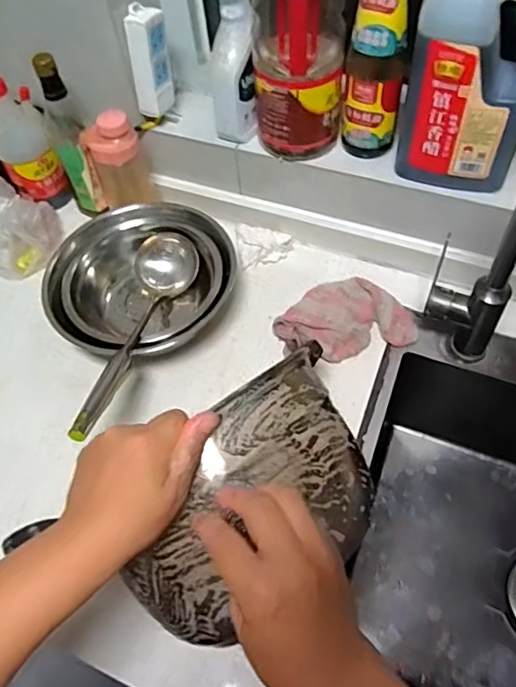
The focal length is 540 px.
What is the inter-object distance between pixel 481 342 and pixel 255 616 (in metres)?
0.48

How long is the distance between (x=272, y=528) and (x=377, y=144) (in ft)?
1.73

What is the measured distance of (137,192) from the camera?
2.537 feet

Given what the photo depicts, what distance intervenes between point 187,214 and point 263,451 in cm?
42.6

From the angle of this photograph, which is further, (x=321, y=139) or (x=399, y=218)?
(x=399, y=218)

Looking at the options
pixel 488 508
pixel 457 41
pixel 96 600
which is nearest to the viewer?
pixel 457 41

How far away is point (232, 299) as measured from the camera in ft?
2.49

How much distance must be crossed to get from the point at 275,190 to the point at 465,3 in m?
0.36

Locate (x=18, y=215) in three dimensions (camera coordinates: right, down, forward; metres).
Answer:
(-0.336, -0.180, 0.745)

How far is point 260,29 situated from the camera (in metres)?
0.60

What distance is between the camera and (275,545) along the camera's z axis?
32.0 cm

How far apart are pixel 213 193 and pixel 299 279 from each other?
196mm

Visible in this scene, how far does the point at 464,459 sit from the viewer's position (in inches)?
32.18

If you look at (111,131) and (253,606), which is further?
(111,131)

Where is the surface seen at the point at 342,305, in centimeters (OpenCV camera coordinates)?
(11.1, -5.1, 69.9)

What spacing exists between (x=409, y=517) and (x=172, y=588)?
0.48m

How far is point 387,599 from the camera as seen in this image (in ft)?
2.41

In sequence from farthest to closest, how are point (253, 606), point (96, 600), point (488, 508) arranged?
point (488, 508) → point (96, 600) → point (253, 606)

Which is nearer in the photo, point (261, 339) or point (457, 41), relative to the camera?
point (457, 41)

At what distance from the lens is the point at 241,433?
39.0 cm

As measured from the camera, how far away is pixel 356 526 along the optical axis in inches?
16.82

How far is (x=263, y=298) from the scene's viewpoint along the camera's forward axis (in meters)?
0.75

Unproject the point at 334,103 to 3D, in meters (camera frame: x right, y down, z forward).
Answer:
(0.096, -0.300, 0.648)
